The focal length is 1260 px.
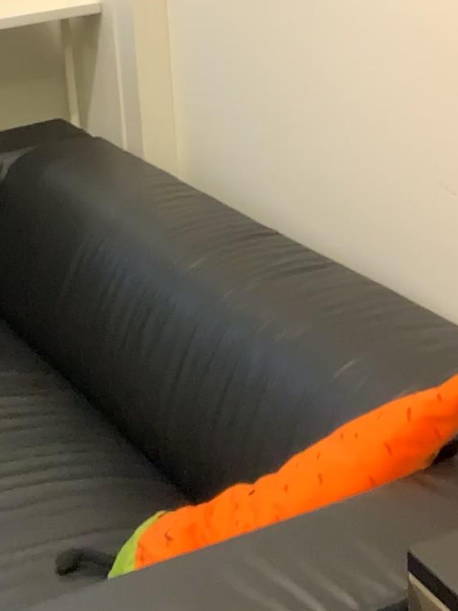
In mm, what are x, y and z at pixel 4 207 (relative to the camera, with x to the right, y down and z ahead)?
(-454, -198, 2524)

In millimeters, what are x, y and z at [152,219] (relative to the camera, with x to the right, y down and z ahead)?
(-133, -150, 2187)

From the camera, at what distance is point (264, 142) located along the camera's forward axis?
85.9 inches

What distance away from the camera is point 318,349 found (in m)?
1.73

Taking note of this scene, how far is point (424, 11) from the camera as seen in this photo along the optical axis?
169 centimetres

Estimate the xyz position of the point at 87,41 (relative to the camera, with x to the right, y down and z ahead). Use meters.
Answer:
(-0.34, -0.64, 2.99)

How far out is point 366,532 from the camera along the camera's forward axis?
4.47 feet

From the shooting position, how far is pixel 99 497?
1.83 m

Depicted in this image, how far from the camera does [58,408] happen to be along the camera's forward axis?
6.89 ft

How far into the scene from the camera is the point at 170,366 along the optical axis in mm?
1903

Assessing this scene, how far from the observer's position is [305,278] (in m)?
1.92

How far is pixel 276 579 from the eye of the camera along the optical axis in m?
1.26
